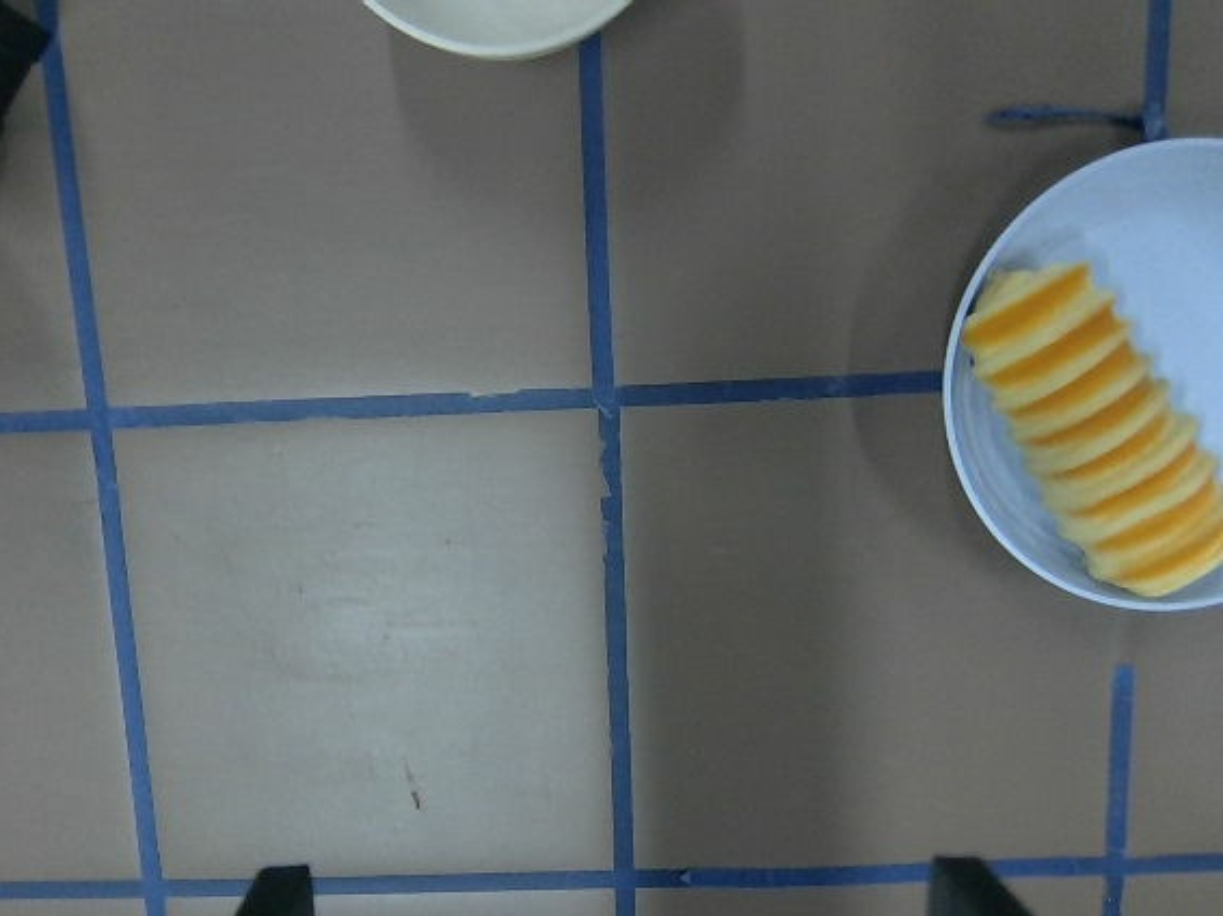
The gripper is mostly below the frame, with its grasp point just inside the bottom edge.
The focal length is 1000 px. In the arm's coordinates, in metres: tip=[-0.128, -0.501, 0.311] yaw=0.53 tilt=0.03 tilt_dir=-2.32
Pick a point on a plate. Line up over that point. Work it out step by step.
Plate: at (1139, 214)
Where the gripper would land: (589, 560)
Gap right in the picture: about 0.243 m
Gap up in the picture: about 0.152 m
Picture right, in the arm's axes = (cos(yaw), sin(yaw)) = (cos(0.53), sin(0.53)) = (0.863, 0.506)
Picture up, in the arm's axes = (-sin(yaw), cos(yaw)) = (-0.506, 0.863)
Move = gap right * picture right + gap up * picture up = 0.243 * (0.863, 0.506) + 0.152 * (-0.506, 0.863) = (0.133, 0.254) m
New position = tip + move = (-0.128, -0.501) + (0.133, 0.254) = (0.005, -0.247) m
Distance to move = sqrt(0.133^2 + 0.254^2) = 0.287 m
Already lined up (within 0.02 m)? 0.287 >= 0.02, so no
